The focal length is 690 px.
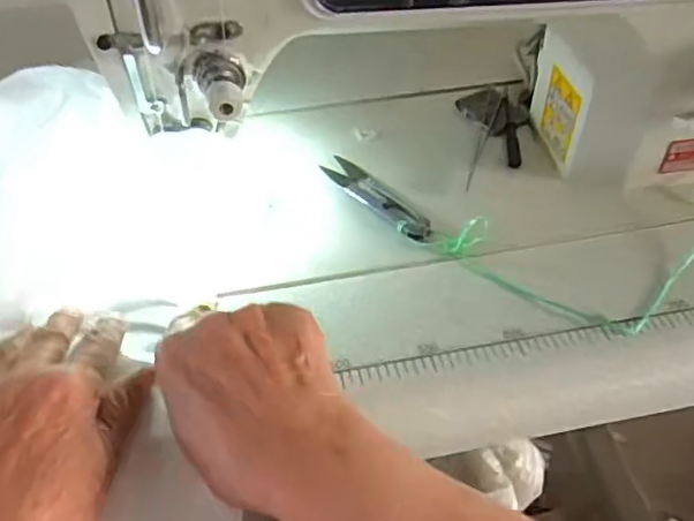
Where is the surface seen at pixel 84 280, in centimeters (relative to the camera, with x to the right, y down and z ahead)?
(-14.7, 1.1, 38.8)

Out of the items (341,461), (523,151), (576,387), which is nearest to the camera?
(341,461)

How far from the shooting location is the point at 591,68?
0.401m

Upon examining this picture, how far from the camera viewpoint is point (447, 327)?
384 millimetres

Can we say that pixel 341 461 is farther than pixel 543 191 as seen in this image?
No

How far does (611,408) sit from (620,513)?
23.70 inches

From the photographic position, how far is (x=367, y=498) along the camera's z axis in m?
0.267

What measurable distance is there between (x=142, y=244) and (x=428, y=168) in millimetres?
198

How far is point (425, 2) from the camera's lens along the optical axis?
0.338 metres

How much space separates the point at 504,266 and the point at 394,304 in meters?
0.074

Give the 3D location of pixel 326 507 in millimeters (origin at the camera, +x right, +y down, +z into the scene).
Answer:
(-8, 96, 268)

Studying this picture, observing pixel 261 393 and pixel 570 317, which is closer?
pixel 261 393

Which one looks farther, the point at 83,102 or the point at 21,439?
the point at 83,102

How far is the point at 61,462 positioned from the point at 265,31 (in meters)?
0.217

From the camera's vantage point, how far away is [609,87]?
0.411m

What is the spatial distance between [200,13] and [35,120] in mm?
124

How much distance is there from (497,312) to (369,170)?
144 millimetres

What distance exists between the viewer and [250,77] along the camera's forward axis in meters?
0.365

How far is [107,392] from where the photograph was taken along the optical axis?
1.086 feet

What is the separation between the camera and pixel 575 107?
1.442 ft

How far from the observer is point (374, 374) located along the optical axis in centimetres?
36.5

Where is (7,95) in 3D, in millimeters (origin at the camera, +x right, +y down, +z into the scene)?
(-188, -92, 382)

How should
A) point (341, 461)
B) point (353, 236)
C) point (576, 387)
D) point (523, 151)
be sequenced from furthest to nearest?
1. point (523, 151)
2. point (353, 236)
3. point (576, 387)
4. point (341, 461)
